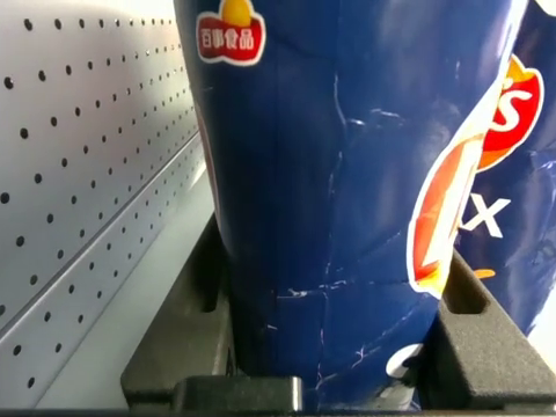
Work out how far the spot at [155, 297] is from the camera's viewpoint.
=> The spot at [155, 297] sits about 323 mm away.
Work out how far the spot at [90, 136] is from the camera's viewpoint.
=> The spot at [90, 136] sits about 310 mm away.
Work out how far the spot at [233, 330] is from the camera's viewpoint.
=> The spot at [233, 330] sits about 71 mm away.
